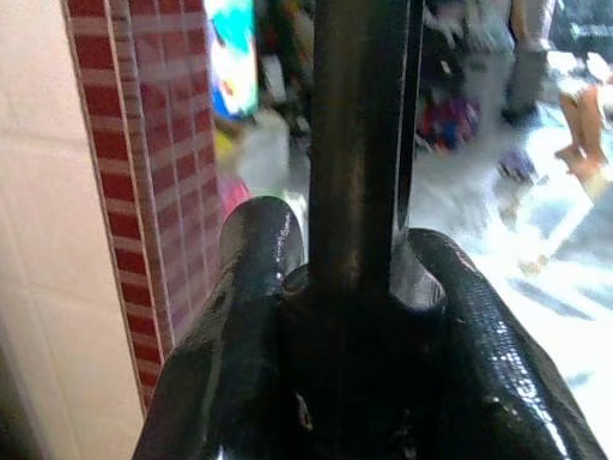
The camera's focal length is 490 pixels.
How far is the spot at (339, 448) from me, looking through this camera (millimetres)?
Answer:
64 millimetres
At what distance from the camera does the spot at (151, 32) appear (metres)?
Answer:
0.527 metres
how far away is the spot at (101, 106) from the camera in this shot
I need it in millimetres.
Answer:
521 millimetres
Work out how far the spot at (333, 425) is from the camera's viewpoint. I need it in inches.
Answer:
2.5 inches
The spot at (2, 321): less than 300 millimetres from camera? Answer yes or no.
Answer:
No
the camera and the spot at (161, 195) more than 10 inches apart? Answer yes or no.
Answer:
Yes
